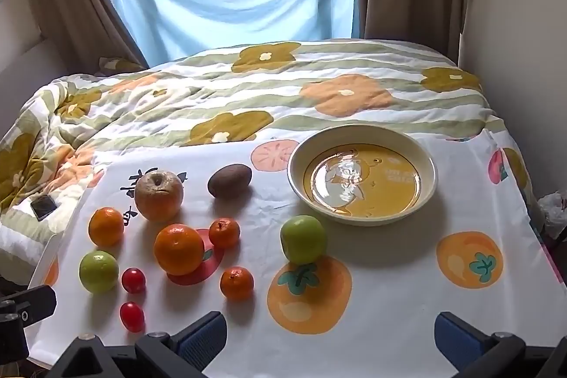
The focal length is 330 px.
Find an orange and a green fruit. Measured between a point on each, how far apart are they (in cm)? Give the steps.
Orange: at (179, 248), depth ~ 34.2 cm
Green fruit: at (303, 234), depth ~ 35.0 cm
Difference across the image ~ 14.2 cm
Depth difference = 35.0 - 34.2 = 0.8 cm
Distance = sqrt(difference across the image**2 + depth difference**2) = sqrt(14.2**2 + 0.8**2) = 14.2 cm
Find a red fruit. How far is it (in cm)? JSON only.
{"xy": [131, 313], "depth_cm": 31.3}
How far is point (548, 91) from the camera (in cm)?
78.9
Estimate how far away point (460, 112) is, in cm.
86.7
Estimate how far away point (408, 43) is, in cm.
128.7
